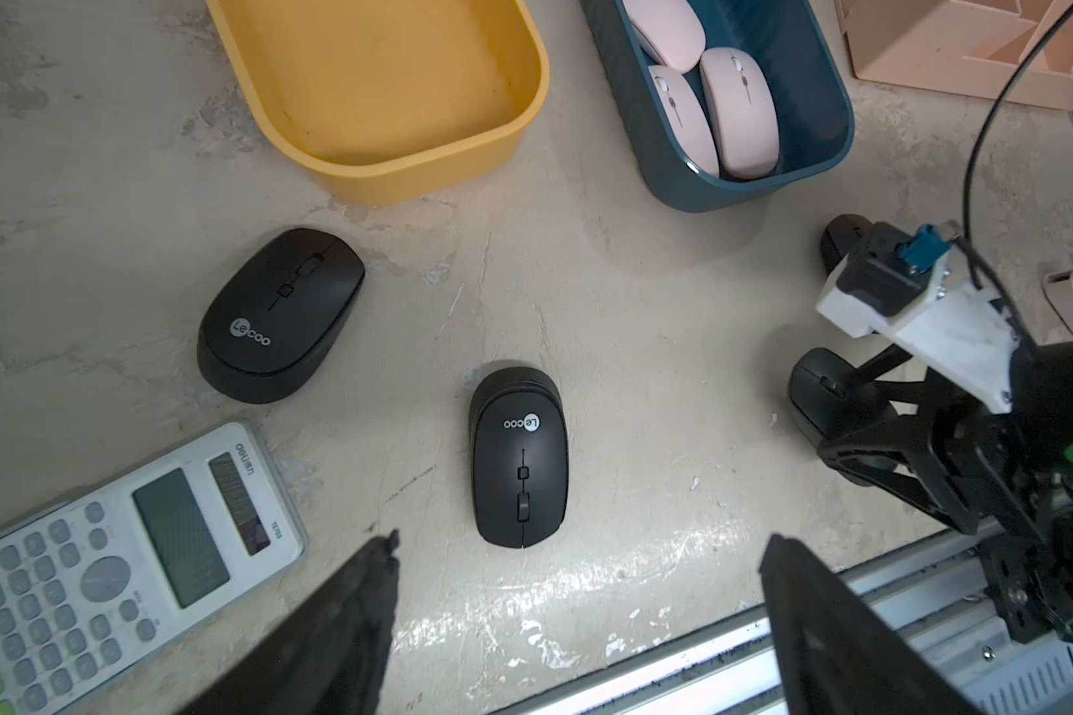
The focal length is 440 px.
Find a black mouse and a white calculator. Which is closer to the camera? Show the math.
Black mouse: pixel (272, 324), depth ≈ 23.4 cm
White calculator: pixel (137, 558), depth ≈ 20.8 cm
Depths: 20.8 < 23.4
Answer: white calculator
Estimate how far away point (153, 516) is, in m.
0.214
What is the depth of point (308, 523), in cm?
24.2
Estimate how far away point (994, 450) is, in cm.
20.3
